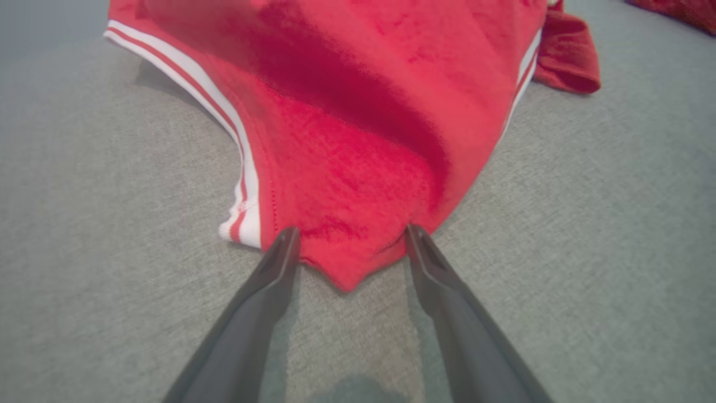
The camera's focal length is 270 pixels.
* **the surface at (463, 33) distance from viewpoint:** 11.3 cm
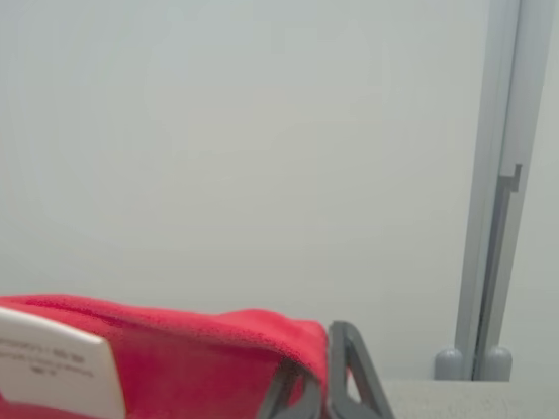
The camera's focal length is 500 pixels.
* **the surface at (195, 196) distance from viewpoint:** 67.9 cm
